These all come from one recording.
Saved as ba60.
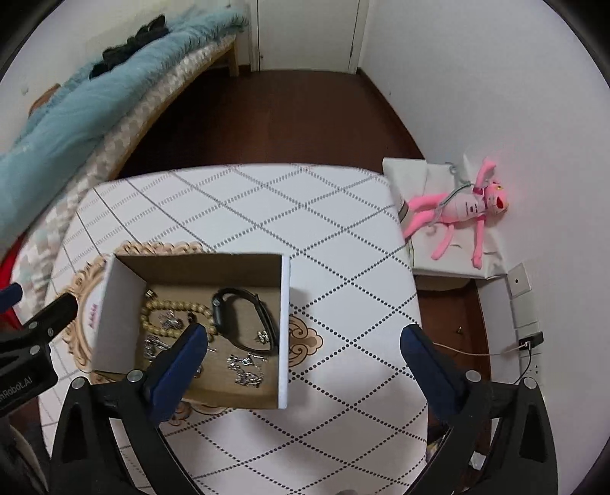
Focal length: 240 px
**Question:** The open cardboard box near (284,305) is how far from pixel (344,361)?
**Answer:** 99 mm

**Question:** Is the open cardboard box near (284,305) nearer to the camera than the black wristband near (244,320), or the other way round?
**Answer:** the open cardboard box

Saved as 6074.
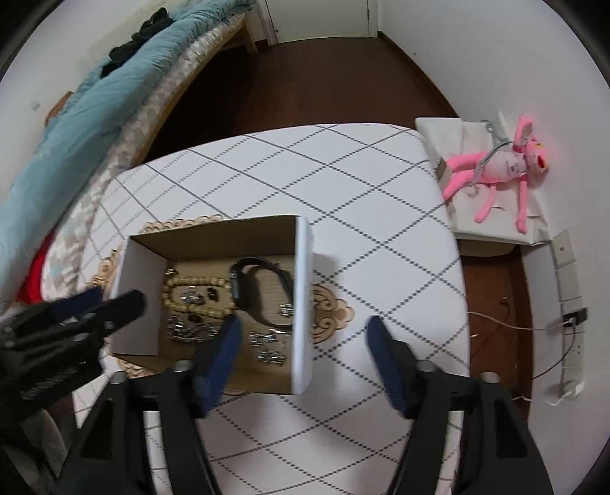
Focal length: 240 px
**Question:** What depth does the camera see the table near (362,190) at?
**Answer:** 239 mm

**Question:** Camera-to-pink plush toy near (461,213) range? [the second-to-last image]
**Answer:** 562 mm

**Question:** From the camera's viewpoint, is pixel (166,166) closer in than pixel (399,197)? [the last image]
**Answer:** no

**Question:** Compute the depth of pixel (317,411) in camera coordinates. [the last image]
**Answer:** 174 mm

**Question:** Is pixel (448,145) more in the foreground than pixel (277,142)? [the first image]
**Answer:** yes

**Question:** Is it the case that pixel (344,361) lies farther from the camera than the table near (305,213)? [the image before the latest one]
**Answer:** no

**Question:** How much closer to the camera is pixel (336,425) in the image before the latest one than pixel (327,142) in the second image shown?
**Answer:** 85 mm

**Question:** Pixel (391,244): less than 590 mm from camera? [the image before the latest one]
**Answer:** yes

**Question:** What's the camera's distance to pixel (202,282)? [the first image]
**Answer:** 227 mm

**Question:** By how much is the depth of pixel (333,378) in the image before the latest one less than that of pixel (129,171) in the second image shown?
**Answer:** 123 mm

